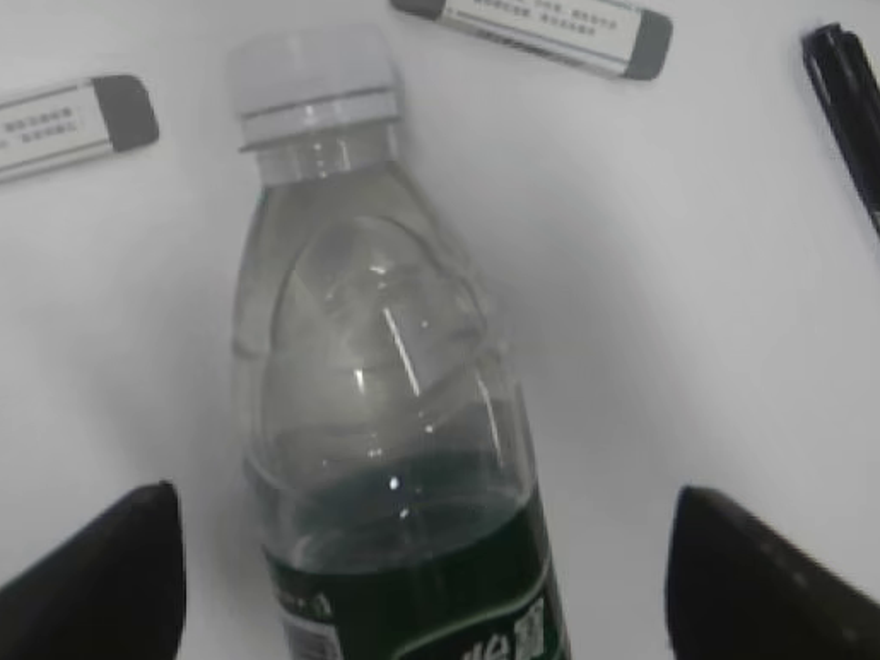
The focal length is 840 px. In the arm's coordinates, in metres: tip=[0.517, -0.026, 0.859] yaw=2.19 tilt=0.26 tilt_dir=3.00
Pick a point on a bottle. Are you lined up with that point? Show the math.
Bottle: pixel (388, 453)
Where the gripper would land: (388, 484)
Offset right in the image ≈ 0.000 m
Offset up in the image ≈ 0.005 m
Image right, in the arm's axes = (cos(yaw), sin(yaw)) = (cos(2.19), sin(2.19)) = (-0.580, 0.814)
Image up, in the arm's axes = (-sin(yaw), cos(yaw)) = (-0.814, -0.580)
Move = offset right · image right + offset up · image up = 0.000 · (-0.580, 0.814) + 0.005 · (-0.814, -0.580) = (-0.004, -0.003) m
Goal = tip + move = (0.517, -0.026) + (-0.004, -0.003) = (0.513, -0.029) m
Distance to move = √((-0.004)² + (-0.003)²) = 0.005 m
Lined up (within 0.02 m)? 0.005 < 0.02, so yes
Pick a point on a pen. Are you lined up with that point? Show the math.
Pen: pixel (836, 60)
Where the gripper would land: (388, 484)
Offset right in the image ≈ 0.119 m
Offset up in the image ≈ 0.083 m
Image right, in the arm's axes = (cos(yaw), sin(yaw)) = (cos(2.19), sin(2.19)) = (-0.580, 0.814)
Image up, in the arm's axes = (-sin(yaw), cos(yaw)) = (-0.814, -0.580)
Move = offset right · image right + offset up · image up = 0.119 · (-0.580, 0.814) + 0.083 · (-0.814, -0.580) = (-0.137, 0.049) m
Goal = tip + move = (0.517, -0.026) + (-0.137, 0.049) = (0.380, 0.023) m
Distance to move = √((-0.137)² + 0.049²) = 0.145 m
Lined up (within 0.02 m)? 0.145 ≥ 0.02, so no
